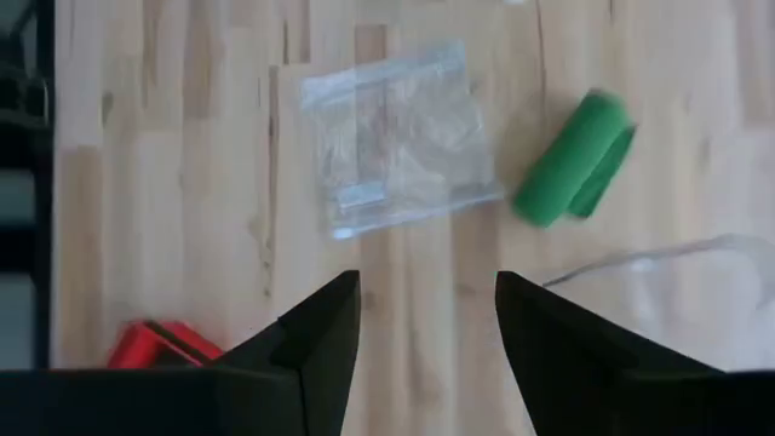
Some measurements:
Only counting the approach direction, the roll seen at [572, 160] is forward of the fingertip plane by 23.2 cm.
To line the gripper up with the roll seen at [572, 160], it needs to move 14.0 cm to the right.
